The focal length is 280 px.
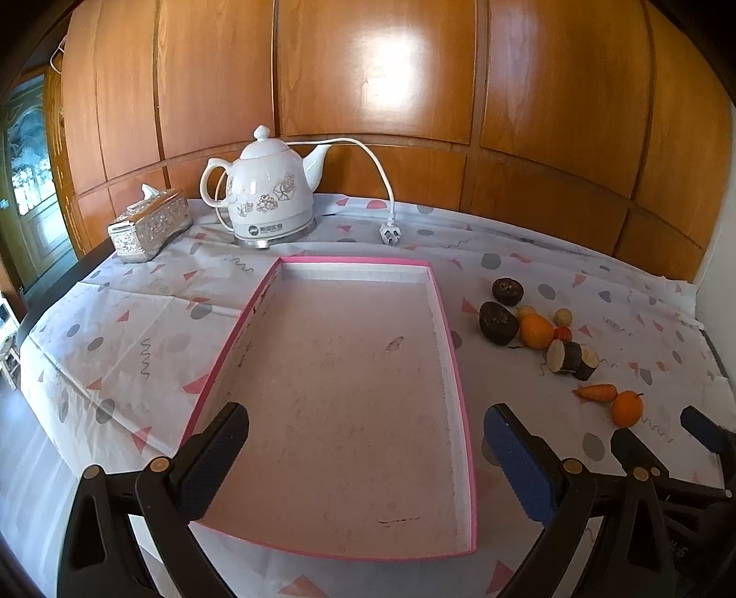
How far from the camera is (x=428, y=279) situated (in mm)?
315

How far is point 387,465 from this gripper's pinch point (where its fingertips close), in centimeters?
7.9

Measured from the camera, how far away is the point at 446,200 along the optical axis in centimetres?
49.5

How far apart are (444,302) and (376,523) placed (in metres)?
0.240

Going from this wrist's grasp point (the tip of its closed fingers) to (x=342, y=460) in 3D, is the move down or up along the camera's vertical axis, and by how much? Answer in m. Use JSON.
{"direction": "down", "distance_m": 0.061}

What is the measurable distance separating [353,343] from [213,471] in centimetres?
19.7

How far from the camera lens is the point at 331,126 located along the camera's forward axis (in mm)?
442

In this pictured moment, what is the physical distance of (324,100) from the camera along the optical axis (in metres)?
0.408

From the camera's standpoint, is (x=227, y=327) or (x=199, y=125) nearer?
(x=227, y=327)

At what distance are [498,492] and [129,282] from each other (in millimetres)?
583

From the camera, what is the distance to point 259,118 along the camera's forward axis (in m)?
0.445

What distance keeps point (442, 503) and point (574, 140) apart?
1.957 feet

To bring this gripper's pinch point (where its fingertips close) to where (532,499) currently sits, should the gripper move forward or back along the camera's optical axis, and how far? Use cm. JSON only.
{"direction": "back", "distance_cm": 7.1}

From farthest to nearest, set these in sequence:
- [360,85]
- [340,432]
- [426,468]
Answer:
[360,85]
[340,432]
[426,468]

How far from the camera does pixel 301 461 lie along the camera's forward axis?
0.174 metres

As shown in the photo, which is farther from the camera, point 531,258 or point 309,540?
point 531,258

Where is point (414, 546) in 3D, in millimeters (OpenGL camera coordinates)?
(30, -138, -130)

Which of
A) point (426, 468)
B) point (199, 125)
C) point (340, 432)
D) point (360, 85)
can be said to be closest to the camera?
point (426, 468)

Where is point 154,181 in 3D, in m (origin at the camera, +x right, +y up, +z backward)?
(-0.606, 0.396, -0.569)

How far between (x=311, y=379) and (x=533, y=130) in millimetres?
537

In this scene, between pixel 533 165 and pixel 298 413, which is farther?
pixel 533 165

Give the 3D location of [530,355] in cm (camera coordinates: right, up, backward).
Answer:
(17.3, -3.8, -25.9)

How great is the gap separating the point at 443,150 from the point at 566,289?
0.322 metres

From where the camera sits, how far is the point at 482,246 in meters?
0.431

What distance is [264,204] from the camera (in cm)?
38.0

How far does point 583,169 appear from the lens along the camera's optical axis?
36.6 centimetres

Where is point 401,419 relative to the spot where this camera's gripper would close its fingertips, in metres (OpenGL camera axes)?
(0.027, -0.040, -0.072)
